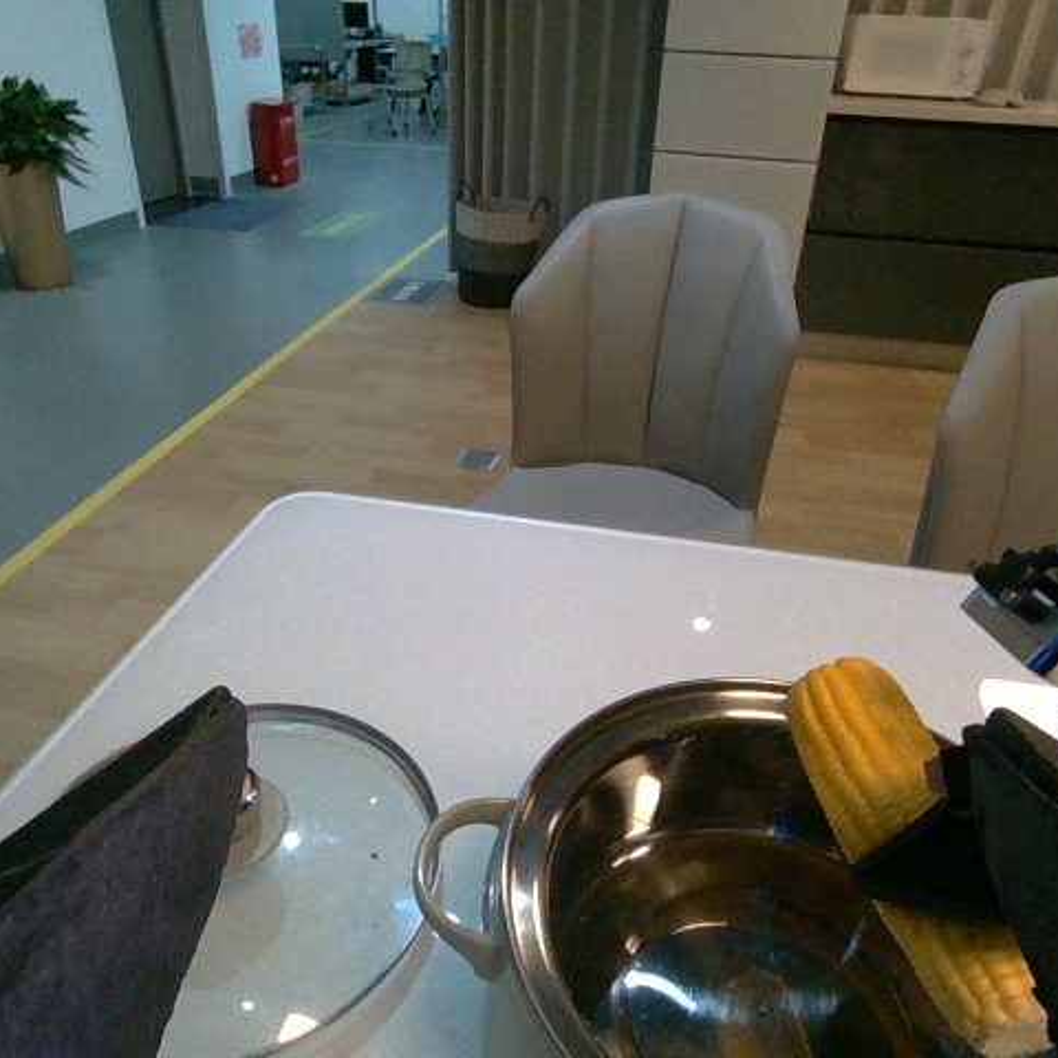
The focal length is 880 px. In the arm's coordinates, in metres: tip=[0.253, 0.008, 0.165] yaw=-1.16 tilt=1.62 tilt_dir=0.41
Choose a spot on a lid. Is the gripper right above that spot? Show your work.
Lid: pixel (318, 871)
Going straight down, the gripper lands: below the image
Gap right in the image ≈ -0.113 m
Gap up in the image ≈ 0.271 m
Image right, in the arm's axes = (cos(yaw), sin(yaw)) = (cos(-1.16), sin(-1.16)) = (0.399, -0.917)
Image up, in the arm's axes = (-sin(yaw), cos(yaw)) = (0.917, 0.399)
Move = gap right × image right + gap up × image up = -0.113 × (0.399, -0.917) + 0.271 × (0.917, 0.399) = (0.203, 0.212) m
New position = tip + move = (0.253, 0.008) + (0.203, 0.212) = (0.456, 0.220) m
Length of the move = √(0.203² + 0.212²) = 0.294 m
Lined up (within 0.02 m)? 0.294 ≥ 0.02, so no
